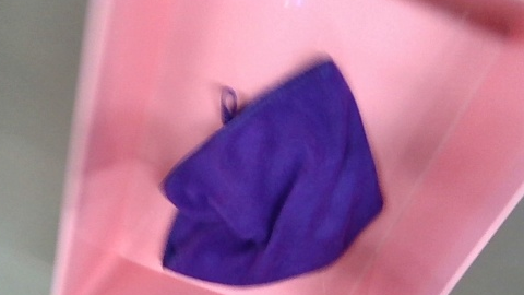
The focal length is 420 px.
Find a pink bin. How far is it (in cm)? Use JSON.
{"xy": [465, 55], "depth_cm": 28.8}
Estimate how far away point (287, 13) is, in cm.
28.9
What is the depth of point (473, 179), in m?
0.268
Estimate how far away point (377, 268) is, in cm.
36.2
